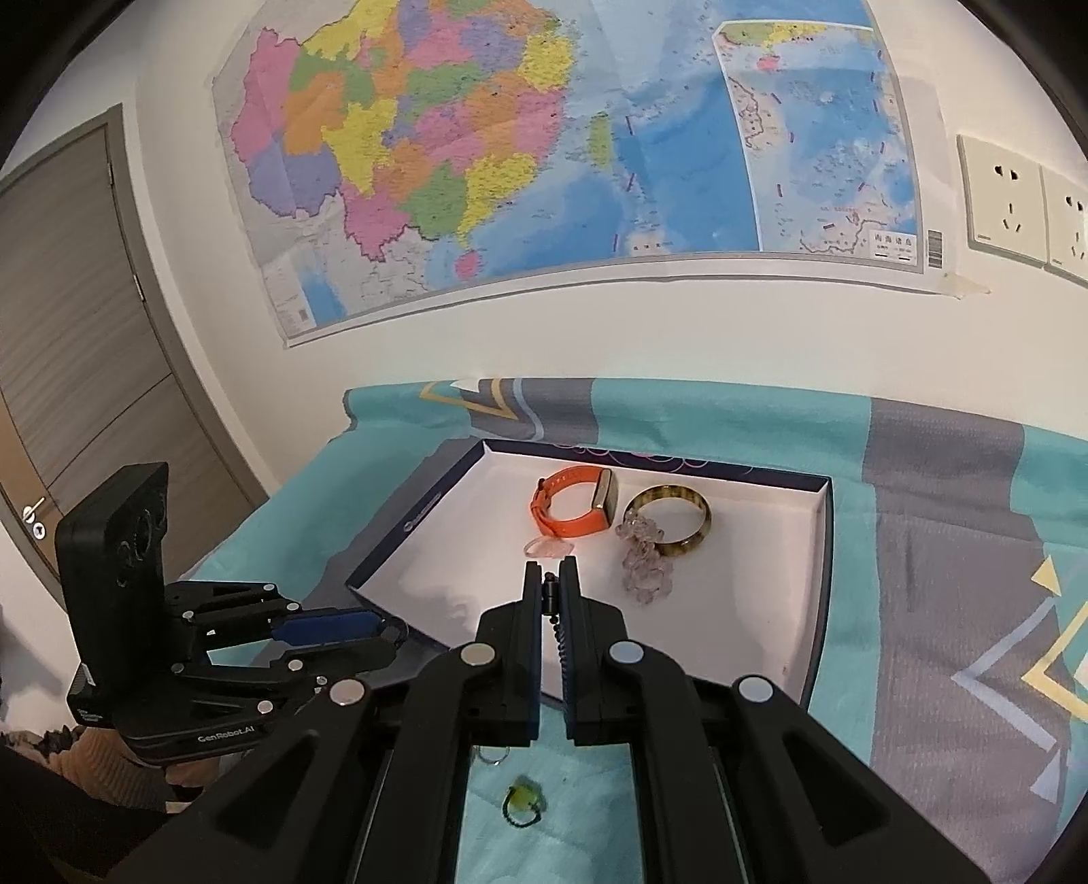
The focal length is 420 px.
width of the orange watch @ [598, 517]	2.5 inches
